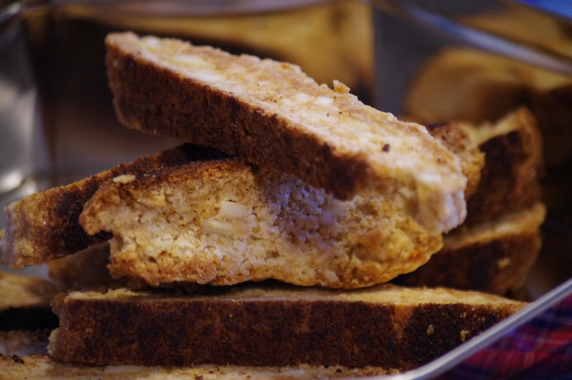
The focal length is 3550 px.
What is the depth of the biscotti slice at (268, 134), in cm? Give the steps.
Edge pixels: (107, 59), (466, 187)
Physical span ≈ 8.8 cm
Span in pixels = √((466 - 107)² + (187 - 59)²) = 381 px
Depth = focal length · physical span / span in pixels = 3550 · 8.8 / 381 = 82.0 cm
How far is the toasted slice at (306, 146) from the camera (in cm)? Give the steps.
Edge pixels: (107, 59), (466, 186)
Physical span ≈ 8.8 cm
Span in pixels = √((466 - 107)² + (186 - 59)²) = 381 px
Depth = focal length · physical span / span in pixels = 3550 · 8.8 / 381 = 82.0 cm
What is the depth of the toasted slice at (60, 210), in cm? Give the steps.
Edge pixels: (4, 231), (229, 156)
Physical span ≈ 5.6 cm
Span in pixels = √((229 - 4)² + (231 - 156)²) = 237 px
Depth = focal length · physical span / span in pixels = 3550 · 5.6 / 237 = 83.9 cm
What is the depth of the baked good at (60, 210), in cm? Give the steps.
Edge pixels: (4, 231), (228, 155)
Physical span ≈ 5.6 cm
Span in pixels = √((228 - 4)² + (231 - 155)²) = 237 px
Depth = focal length · physical span / span in pixels = 3550 · 5.6 / 237 = 83.9 cm
